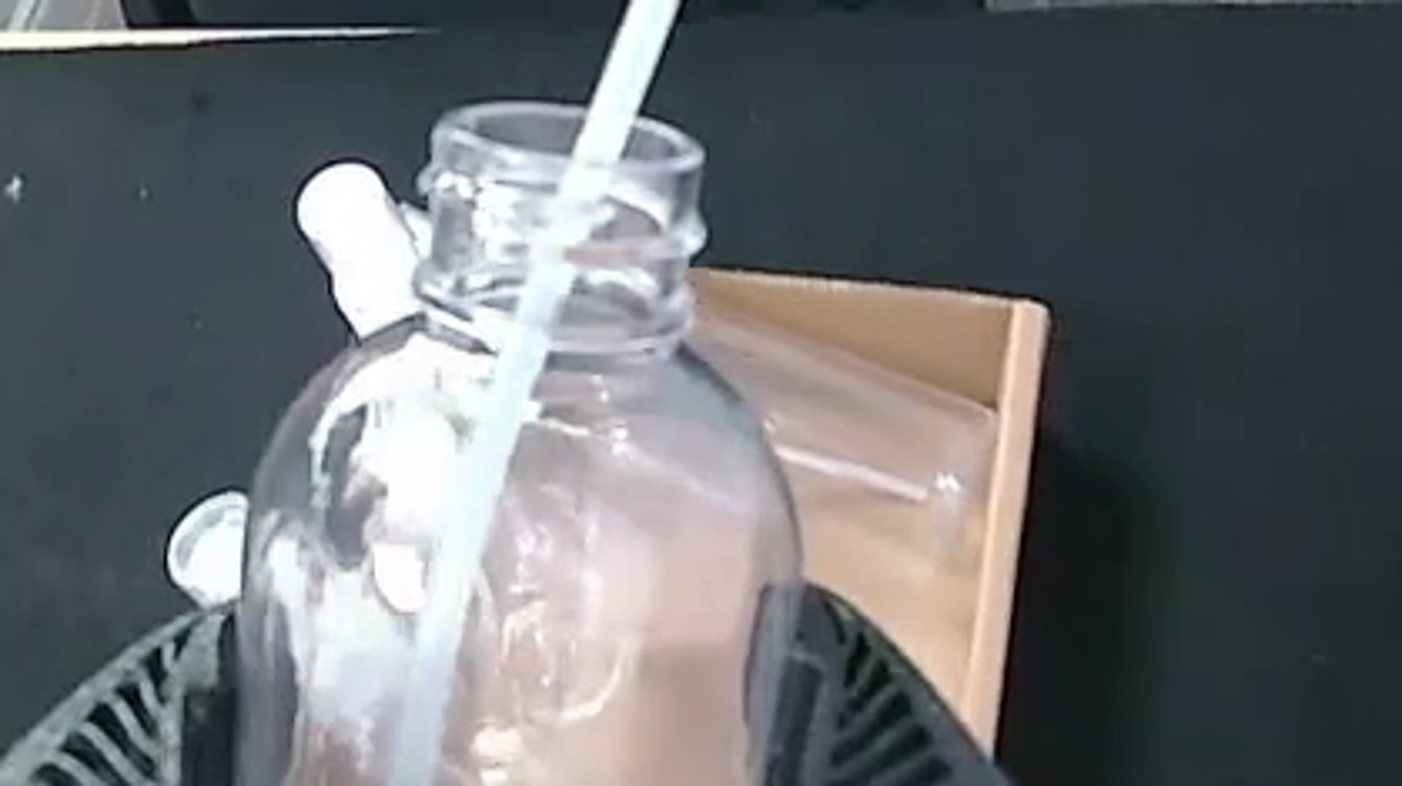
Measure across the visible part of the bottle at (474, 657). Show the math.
Real span ≈ 4.4 cm
Edges: (237, 648), (779, 669)
Span in the image = √((779 − 237)² + (669 − 648)²) = 542 px
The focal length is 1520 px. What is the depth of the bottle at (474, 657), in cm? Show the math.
Depth = focal length × real span / span in the image = 1520 × 4.4 / 542 = 12.3 cm
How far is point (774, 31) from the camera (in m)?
0.441
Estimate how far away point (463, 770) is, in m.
0.120
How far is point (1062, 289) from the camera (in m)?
0.381
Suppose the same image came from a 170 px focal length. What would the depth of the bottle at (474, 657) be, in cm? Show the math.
Depth = focal length × real span / span in the image = 170 × 4.4 / 542 = 1.4 cm
